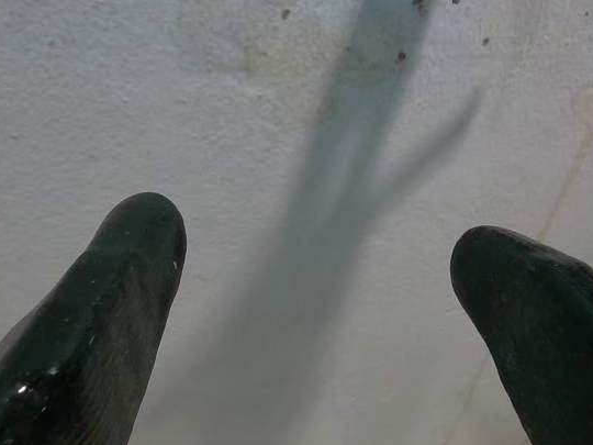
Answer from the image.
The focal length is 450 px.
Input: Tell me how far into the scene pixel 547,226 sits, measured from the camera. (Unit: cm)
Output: 35.2 cm.
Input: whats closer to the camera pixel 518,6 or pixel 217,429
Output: Pixel 518,6.
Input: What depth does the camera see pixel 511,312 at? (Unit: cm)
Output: 8.5 cm.
